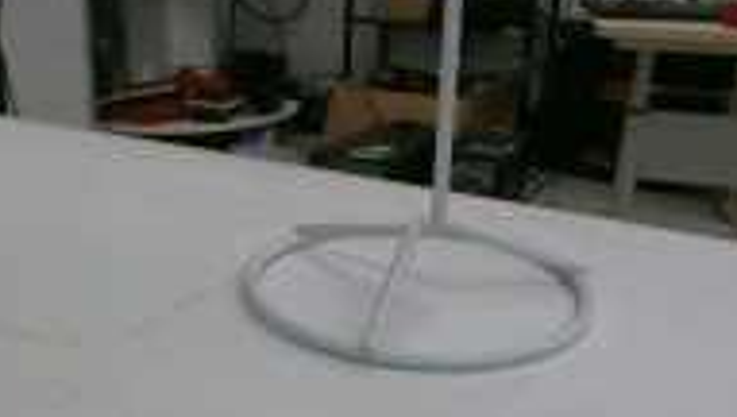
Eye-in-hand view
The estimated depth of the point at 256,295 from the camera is 31.9 centimeters.
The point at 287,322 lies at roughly 29.9 centimeters from the camera.
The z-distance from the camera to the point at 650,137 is 190.7 centimeters.
